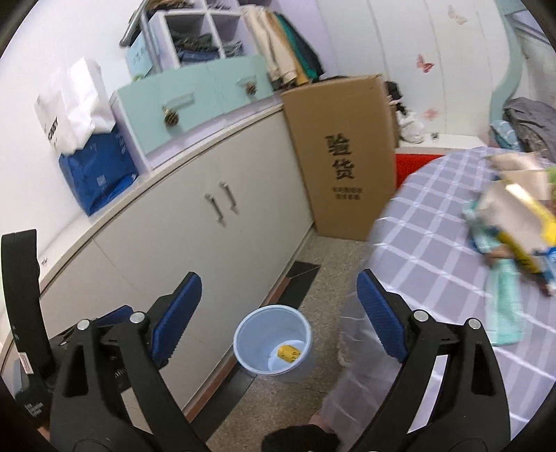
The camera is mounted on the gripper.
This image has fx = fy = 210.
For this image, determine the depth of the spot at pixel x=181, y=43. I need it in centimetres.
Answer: 55.0cm
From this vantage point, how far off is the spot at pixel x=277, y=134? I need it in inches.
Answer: 35.6in
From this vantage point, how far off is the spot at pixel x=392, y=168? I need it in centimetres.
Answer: 82.3cm
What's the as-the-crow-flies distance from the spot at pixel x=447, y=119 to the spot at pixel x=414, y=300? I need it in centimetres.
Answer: 154.7cm
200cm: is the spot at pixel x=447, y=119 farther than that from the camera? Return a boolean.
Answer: false
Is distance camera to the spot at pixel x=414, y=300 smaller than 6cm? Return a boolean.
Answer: false
